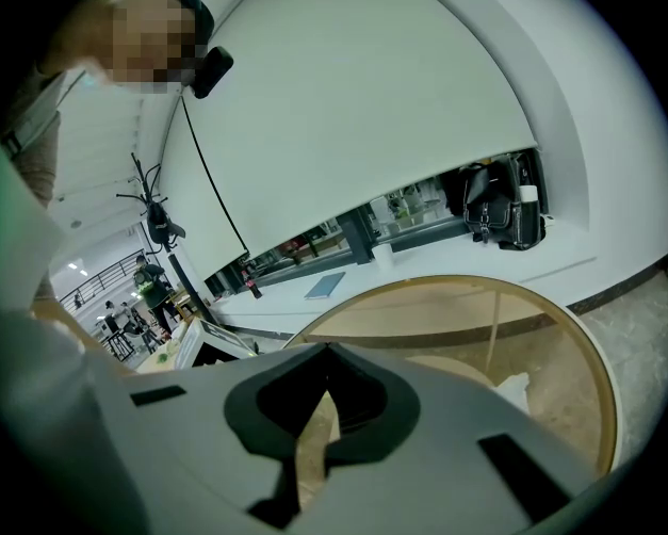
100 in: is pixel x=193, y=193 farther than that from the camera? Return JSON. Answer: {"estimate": false}
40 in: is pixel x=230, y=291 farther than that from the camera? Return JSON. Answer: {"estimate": true}
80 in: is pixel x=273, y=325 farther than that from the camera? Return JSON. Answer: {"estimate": false}
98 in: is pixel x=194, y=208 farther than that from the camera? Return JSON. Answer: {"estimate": false}
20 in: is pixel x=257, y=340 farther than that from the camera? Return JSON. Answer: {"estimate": true}
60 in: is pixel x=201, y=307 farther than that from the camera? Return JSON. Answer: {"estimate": false}
